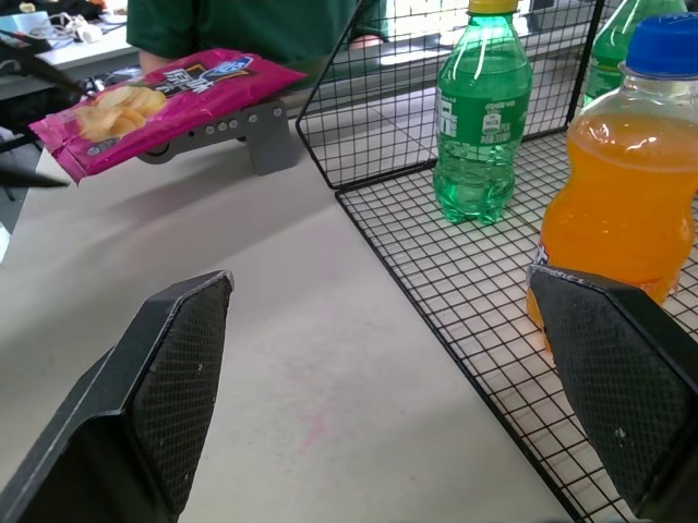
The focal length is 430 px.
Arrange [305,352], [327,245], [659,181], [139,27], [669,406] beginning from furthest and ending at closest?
1. [139,27]
2. [327,245]
3. [305,352]
4. [659,181]
5. [669,406]

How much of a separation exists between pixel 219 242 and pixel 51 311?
12.5 cm

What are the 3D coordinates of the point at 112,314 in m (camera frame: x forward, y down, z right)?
(0.291, 0.037, -0.156)

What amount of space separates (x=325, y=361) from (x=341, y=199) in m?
0.17

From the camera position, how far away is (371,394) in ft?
0.74

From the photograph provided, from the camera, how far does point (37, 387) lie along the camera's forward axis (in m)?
0.25

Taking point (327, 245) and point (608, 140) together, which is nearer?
point (608, 140)

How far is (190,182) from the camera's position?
1.399 ft

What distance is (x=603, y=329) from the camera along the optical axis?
0.242ft

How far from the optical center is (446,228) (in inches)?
13.14

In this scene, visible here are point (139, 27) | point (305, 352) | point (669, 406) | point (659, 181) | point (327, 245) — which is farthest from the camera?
point (139, 27)

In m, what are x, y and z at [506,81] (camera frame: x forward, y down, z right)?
(0.267, -0.112, 0.102)

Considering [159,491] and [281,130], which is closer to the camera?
[159,491]

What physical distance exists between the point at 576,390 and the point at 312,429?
155 millimetres

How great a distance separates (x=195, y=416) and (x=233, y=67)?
0.40 metres

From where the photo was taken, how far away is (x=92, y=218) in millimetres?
393

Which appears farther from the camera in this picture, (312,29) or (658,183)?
(312,29)

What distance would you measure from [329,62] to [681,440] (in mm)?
314

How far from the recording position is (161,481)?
0.206ft

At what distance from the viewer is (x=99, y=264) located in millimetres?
337

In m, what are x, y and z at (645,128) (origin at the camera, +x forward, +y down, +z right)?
(0.158, -0.049, 0.112)

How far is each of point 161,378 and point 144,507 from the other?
0.02 meters

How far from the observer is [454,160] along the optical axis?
0.31 metres
